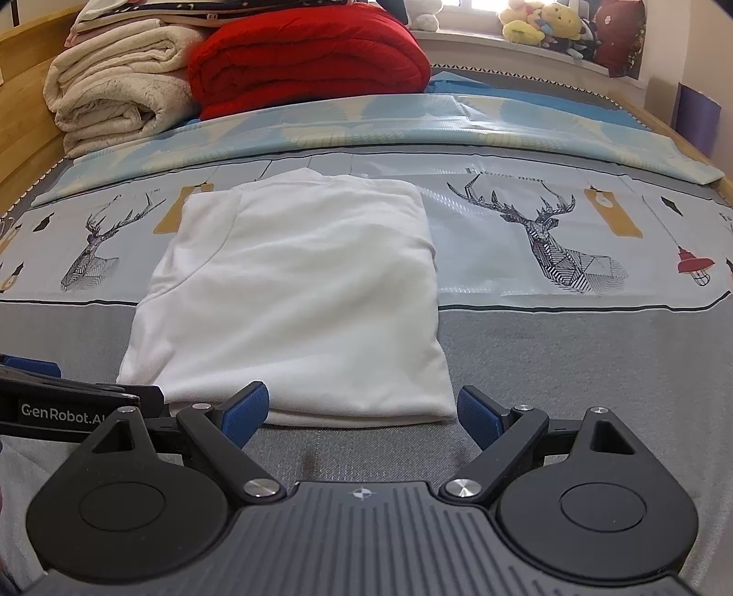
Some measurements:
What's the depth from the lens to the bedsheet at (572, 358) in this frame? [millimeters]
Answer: About 250 mm.
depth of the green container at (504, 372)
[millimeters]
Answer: I can't spot any green container.
